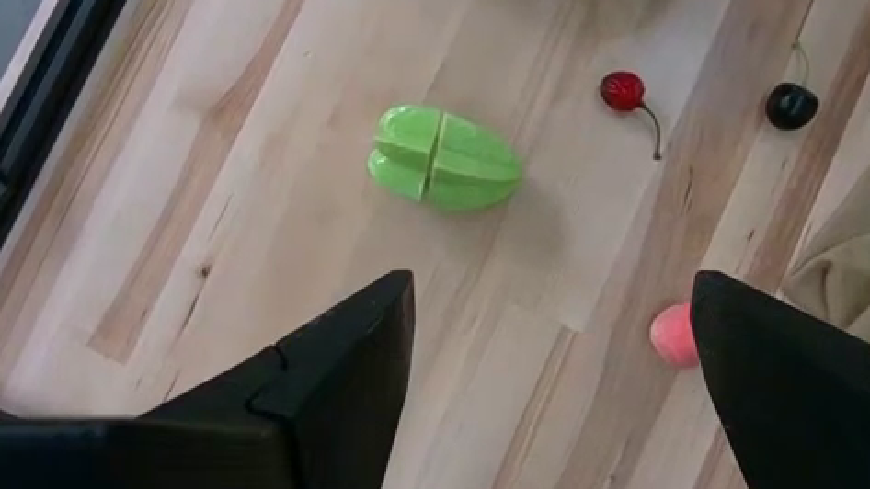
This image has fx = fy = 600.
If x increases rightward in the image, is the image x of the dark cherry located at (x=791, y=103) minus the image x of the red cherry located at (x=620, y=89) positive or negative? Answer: positive
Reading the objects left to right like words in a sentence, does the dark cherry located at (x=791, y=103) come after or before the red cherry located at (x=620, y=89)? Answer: after
